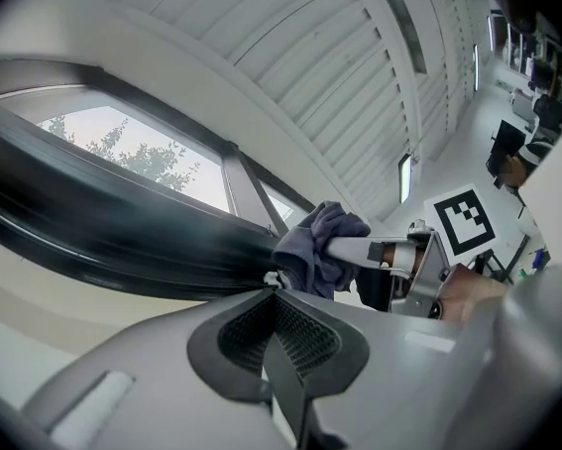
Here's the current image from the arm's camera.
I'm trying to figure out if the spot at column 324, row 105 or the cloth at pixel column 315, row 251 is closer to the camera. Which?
The cloth at pixel column 315, row 251.
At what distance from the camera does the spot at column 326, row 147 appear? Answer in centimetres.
Approximately 141.8 cm.
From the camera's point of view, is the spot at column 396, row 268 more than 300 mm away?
No.
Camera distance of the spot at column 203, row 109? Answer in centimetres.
Approximately 64.3 cm.
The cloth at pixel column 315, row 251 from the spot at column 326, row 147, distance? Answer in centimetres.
Approximately 156.2 cm.
